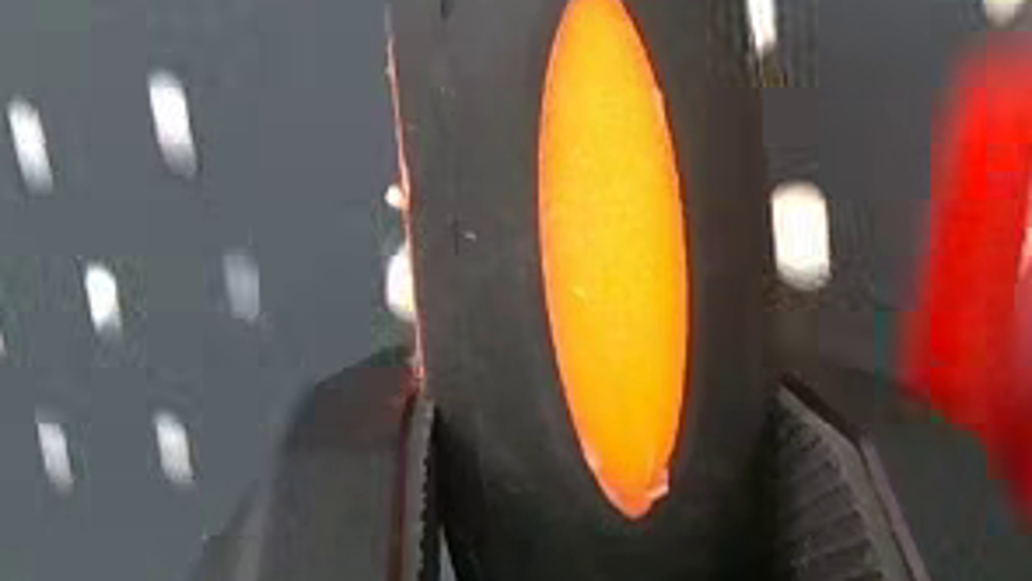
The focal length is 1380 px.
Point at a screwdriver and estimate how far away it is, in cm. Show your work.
Pixel: (568, 120)
Endpoints: (439, 432), (770, 401)
Apparent span = sqrt((770 - 439)^2 + (432 - 401)^2) = 332 px
Actual span ≈ 2.0 cm
Distance from the camera = focal length * actual span / apparent span = 1380 * 2.0 / 332 = 8.3 cm
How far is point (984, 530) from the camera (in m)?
0.07
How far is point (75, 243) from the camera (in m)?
0.17
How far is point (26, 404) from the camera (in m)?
0.19
